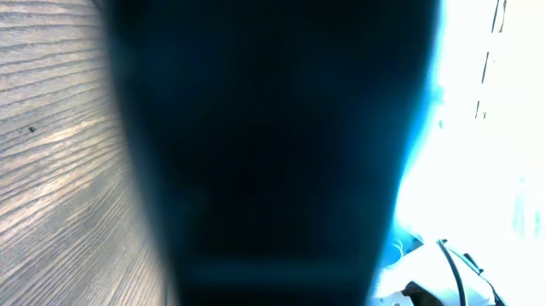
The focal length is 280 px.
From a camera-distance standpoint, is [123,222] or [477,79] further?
[477,79]

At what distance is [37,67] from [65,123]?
46mm

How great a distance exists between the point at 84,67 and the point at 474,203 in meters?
1.258

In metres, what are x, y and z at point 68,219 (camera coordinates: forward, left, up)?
(0.223, 0.167, -0.054)

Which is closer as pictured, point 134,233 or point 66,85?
point 66,85

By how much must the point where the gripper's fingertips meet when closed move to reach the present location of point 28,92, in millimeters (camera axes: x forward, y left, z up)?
(102, 175, 78)

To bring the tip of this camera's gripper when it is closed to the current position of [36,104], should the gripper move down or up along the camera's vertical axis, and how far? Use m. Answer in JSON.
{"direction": "up", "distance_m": 0.070}

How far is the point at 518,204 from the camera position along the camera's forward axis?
104.0 centimetres

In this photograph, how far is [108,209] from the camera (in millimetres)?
275

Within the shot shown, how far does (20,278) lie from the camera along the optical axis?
18.0 cm

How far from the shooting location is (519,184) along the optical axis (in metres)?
1.006

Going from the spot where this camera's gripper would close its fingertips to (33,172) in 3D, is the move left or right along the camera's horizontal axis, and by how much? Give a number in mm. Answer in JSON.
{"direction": "left", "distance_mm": 170}

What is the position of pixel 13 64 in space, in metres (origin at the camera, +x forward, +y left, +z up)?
(0.187, 0.177, 0.061)

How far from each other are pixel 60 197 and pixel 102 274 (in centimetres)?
8.9

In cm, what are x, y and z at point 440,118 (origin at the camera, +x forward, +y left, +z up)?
(92.4, -56.2, 11.9)

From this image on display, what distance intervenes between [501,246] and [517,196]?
0.786ft

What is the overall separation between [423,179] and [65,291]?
107.6 cm

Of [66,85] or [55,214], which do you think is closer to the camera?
[55,214]

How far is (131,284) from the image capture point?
30.4 centimetres

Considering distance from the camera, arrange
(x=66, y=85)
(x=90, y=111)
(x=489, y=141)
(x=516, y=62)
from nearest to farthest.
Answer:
(x=66, y=85) → (x=90, y=111) → (x=516, y=62) → (x=489, y=141)

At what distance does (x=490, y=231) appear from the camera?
1.090 metres

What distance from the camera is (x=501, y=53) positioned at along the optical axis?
2.728ft

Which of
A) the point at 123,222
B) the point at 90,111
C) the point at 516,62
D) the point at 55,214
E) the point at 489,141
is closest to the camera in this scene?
the point at 55,214

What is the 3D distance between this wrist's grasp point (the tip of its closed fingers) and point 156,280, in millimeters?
336

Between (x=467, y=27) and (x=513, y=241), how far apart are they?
0.887m

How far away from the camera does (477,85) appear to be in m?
0.874

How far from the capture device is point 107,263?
0.267 m
